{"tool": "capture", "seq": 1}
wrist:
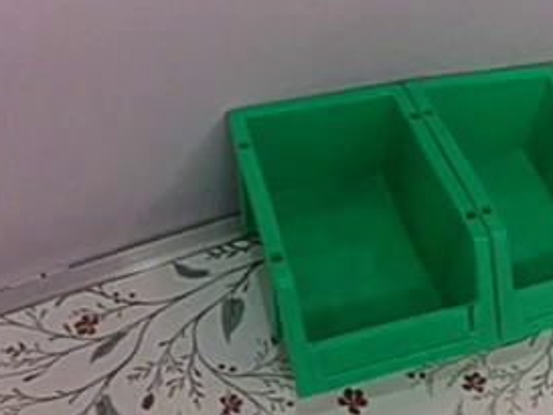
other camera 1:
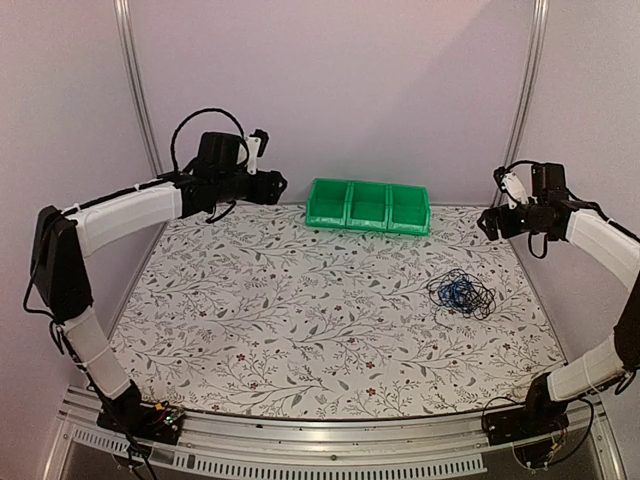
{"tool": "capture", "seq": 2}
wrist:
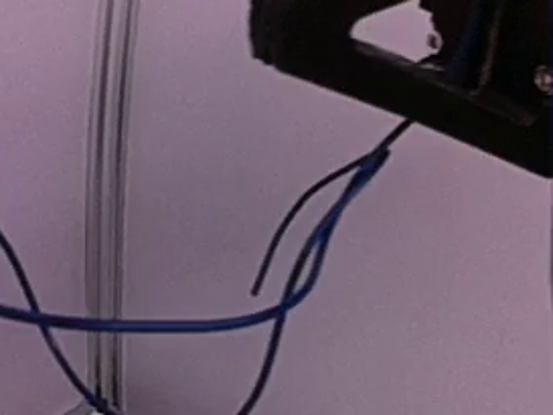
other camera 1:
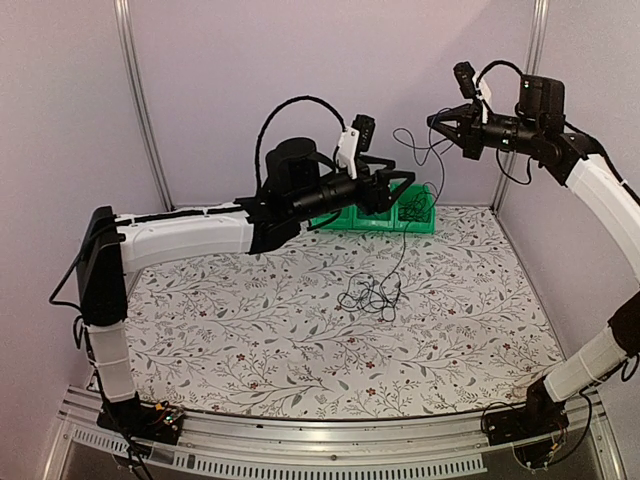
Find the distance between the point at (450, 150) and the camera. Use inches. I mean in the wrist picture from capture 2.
22.2 inches.
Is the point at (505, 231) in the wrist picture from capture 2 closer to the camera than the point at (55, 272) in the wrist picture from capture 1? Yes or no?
No.
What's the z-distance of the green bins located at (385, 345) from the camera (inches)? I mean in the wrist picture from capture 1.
14.4 inches.
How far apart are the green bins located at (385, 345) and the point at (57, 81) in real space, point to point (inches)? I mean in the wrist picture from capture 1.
9.3 inches.
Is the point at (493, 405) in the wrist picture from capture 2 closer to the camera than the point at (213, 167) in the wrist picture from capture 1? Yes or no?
No.
